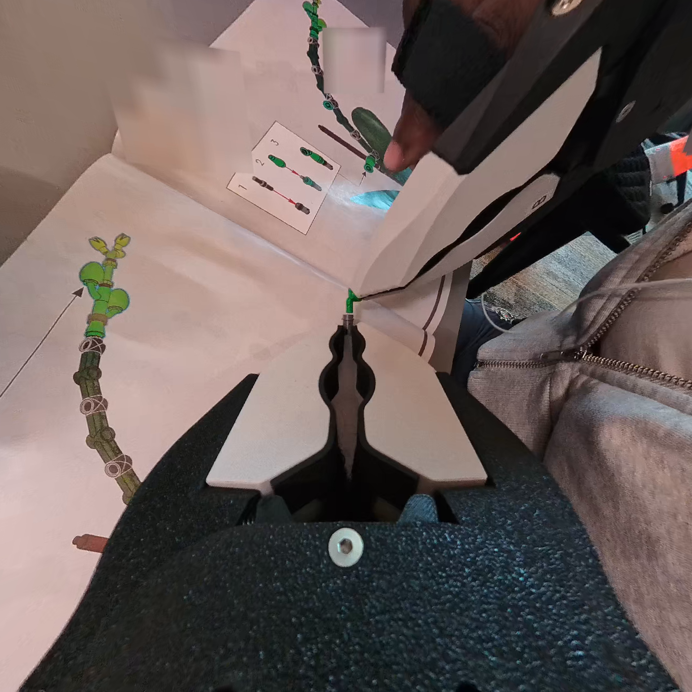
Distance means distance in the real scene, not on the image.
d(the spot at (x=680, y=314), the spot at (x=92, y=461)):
0.264 metres
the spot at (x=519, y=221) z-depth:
0.128 metres
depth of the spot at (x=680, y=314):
0.144 metres
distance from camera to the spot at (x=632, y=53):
0.077 metres
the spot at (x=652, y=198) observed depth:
2.046 metres
